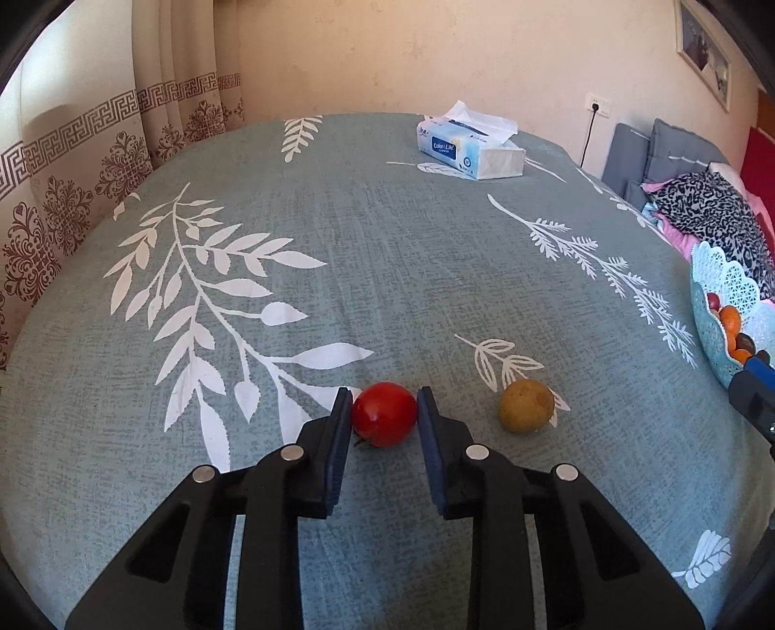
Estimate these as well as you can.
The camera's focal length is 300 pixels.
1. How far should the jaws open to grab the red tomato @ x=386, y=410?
2.5 cm
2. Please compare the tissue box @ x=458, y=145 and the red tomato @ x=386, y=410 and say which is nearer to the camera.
the red tomato
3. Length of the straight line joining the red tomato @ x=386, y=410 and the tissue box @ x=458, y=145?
32.4 cm
